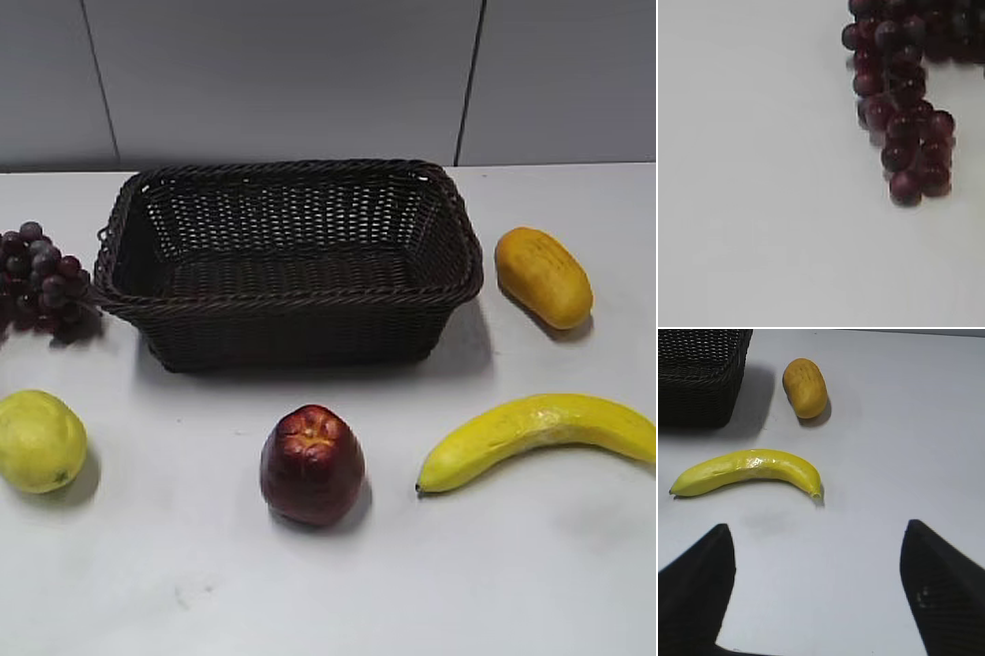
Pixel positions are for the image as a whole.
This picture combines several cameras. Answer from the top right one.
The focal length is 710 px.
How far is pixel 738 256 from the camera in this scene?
1.297 ft

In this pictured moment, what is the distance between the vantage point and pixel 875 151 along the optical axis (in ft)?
1.463

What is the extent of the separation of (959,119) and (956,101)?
0.053ft

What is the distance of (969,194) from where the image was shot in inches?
16.67

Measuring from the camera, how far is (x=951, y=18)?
47.5 centimetres

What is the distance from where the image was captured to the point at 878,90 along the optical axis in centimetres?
45.3

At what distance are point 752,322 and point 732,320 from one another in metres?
0.011

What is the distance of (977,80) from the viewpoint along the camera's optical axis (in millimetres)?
486

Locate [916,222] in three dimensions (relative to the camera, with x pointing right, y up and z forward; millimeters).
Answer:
(55, -34, 411)

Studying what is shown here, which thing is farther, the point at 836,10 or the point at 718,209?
the point at 836,10

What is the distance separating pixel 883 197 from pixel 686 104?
15.0 cm

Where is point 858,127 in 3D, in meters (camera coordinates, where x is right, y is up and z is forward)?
(0.024, 0.023, 0.460)

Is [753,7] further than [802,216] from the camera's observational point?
Yes

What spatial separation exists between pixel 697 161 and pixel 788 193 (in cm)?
6.3

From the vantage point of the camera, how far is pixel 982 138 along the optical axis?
452 millimetres

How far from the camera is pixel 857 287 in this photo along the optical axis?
0.383 m

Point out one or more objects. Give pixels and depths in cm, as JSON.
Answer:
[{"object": "grape", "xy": [937, 28], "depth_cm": 47.5}]
